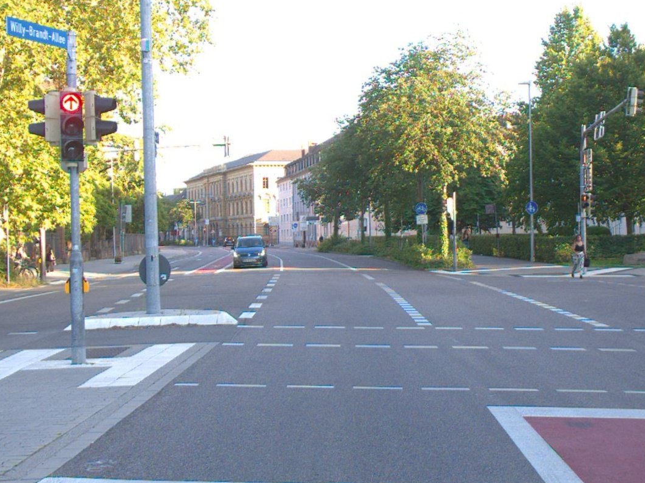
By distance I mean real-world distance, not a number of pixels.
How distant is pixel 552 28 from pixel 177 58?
2445 centimetres

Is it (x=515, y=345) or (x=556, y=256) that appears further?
(x=556, y=256)

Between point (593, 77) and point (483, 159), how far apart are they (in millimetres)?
7210

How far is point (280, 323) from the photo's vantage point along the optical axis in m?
17.8

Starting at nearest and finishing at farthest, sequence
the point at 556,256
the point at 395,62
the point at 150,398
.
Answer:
the point at 150,398
the point at 556,256
the point at 395,62

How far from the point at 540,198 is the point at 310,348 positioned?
43771mm

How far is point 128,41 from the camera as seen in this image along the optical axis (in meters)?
40.0

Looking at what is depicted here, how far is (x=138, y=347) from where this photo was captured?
13931 millimetres

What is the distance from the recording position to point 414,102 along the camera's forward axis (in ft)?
144

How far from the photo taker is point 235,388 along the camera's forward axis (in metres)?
9.80

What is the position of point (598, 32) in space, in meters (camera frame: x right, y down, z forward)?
(15.84, -11.45, 56.09)

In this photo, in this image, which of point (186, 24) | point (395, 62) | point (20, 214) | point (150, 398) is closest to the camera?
point (150, 398)

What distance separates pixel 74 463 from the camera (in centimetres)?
666

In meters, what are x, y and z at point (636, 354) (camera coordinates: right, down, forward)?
(4.25, 1.46, 13.26)

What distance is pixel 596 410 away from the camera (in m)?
8.82

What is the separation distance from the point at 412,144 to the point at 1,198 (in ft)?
56.8

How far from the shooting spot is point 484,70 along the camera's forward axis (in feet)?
154

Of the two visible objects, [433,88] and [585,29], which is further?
[585,29]

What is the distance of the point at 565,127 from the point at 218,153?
17.5 metres

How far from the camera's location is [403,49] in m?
51.7

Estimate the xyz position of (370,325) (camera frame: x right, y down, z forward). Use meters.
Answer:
(0.85, 1.41, 17.35)

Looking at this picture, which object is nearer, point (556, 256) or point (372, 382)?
point (372, 382)

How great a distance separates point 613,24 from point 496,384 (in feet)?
142
